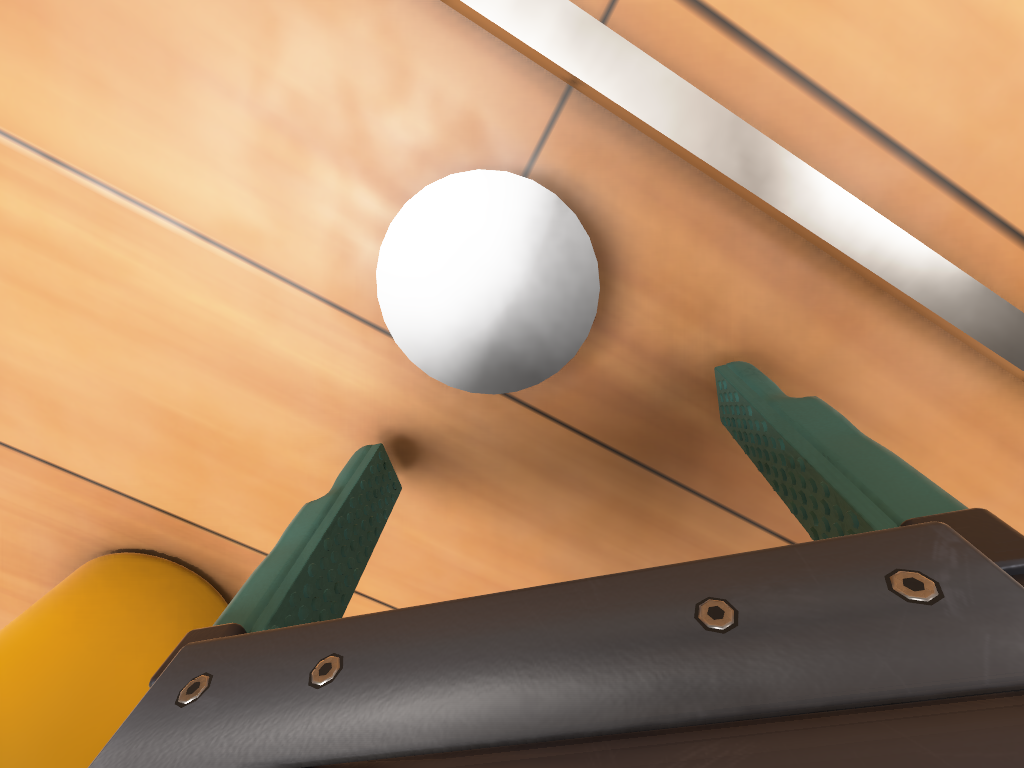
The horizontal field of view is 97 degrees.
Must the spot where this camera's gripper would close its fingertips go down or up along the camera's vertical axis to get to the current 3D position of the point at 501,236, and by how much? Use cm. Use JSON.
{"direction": "up", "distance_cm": 5.4}

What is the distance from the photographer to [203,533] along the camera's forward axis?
19.3cm

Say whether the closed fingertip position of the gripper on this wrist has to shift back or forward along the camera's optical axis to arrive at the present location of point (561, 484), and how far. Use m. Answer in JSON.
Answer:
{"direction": "forward", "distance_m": 0.023}

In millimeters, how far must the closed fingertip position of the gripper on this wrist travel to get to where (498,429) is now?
22

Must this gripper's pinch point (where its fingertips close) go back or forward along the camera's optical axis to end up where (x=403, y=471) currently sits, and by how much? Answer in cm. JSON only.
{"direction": "forward", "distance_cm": 2.4}

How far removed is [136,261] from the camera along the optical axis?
148mm

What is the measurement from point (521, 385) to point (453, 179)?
5.7 centimetres

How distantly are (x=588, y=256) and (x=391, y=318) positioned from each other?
56mm

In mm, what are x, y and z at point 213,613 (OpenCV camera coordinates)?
(-130, 100, 197)

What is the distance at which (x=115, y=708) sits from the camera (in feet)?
0.504

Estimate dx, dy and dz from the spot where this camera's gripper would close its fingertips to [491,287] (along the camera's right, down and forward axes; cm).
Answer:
(-1.7, -4.2, -3.1)

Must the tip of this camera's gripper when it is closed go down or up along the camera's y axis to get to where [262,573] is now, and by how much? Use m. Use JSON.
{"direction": "down", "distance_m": 0.028}

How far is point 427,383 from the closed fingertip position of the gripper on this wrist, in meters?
0.045

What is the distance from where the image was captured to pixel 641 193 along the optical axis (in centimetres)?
13.3

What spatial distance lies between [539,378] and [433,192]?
5.7 cm

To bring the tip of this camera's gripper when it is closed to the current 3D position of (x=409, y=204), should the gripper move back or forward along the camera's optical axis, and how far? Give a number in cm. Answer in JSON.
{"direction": "back", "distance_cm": 3.8}

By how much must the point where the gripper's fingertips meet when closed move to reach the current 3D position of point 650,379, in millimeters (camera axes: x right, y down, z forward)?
(37, -18, 4)

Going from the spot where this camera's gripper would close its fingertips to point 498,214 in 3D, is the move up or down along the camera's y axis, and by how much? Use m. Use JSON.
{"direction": "up", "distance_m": 0.059}

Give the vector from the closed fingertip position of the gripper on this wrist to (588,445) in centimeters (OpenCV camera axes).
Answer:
(1.7, 0.7, 1.6)

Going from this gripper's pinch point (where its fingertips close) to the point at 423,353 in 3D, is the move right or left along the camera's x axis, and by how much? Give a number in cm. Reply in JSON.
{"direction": "left", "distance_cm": 3.7}
